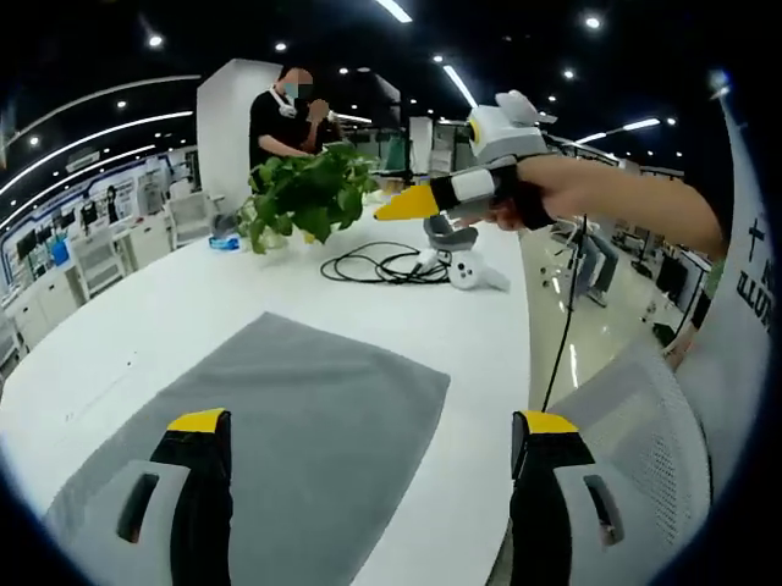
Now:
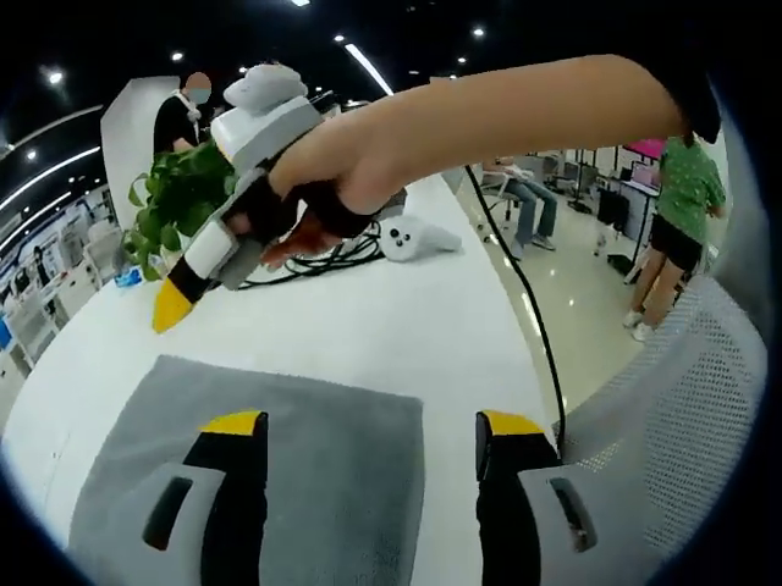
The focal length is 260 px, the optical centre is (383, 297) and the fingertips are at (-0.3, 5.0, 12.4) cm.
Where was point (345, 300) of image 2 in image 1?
[416, 307]
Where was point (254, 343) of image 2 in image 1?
[345, 320]
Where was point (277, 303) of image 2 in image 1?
[364, 297]
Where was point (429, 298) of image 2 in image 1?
[475, 320]
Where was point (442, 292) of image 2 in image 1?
[485, 318]
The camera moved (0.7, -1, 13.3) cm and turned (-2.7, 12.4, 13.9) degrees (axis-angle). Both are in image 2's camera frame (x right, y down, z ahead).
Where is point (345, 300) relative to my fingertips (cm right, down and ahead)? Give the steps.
Match in image 1: (416, 307)
Lens distortion: small
Without the rotation = (416, 307) rotated by (2.7, -12.4, -13.9) degrees = (360, 293)
Shift in x = 360 - 345 = 15 px
Pixels from centre = 360 - 383 = -23 px
Depth = (focal length * move right - pixels from centre * move ahead) / shift = (260 * 0.7 - (-23) * 13.3) / 15 = (182 - (-305.9)) / 15 = 487.9 / 15 = 32.5 cm
Right of the camera = (x - centre x) * depth / focal length = (345 - 383) * 32.5 / 260 = -4.8 cm
Down from the camera = (y - centre y) * depth / focal length = (300 - 297) * 32.5 / 260 = 0.4 cm
From the fingertips = (right, down, depth) - fingertips = (-4.8, 0.4, 32.5) - (-0.3, 5.0, 12.4) = (-4.5, -4.6, 20.1) cm
Between the fingers? no
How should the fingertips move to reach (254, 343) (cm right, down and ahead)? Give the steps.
Match in image 1: (345, 320)
Lens distortion: too large to triangulate
Depth ≈ 27.6 cm
Right of the camera ≈ -15.1 cm
Down from the camera ≈ 5.4 cm
From the fingertips = (right, down, depth) - fingertips = (-15.1, 5.4, 27.6) - (-0.3, 5.0, 12.4) = (-14.8, 0.4, 15.2) cm
Between the fingers? no
